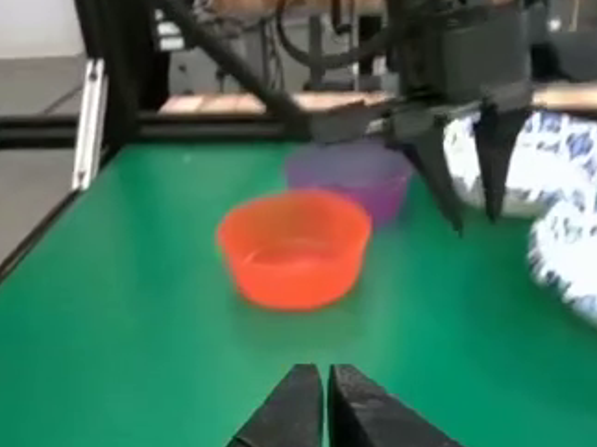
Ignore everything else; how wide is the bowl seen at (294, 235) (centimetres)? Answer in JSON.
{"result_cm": 12.0}

